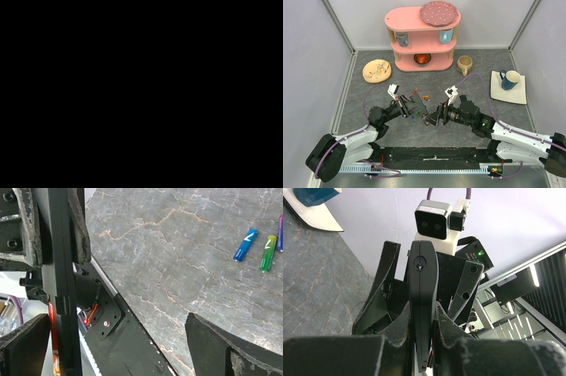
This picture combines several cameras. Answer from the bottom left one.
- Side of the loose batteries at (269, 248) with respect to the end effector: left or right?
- For the loose batteries at (269, 248), it's right.
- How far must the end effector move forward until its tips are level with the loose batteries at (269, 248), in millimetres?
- 135 mm from the fingertips.
